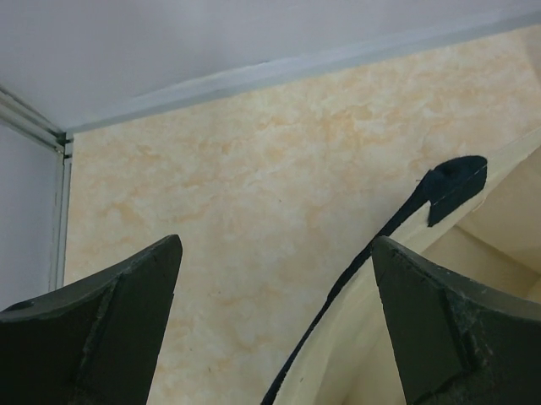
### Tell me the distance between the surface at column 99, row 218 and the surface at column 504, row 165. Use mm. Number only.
500

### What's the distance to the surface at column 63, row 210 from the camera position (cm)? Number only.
52.4

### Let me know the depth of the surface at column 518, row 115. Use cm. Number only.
42.3

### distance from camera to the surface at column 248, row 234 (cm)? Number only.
44.0

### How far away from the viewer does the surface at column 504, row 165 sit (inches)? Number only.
7.2

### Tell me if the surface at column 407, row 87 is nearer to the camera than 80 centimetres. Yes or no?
Yes

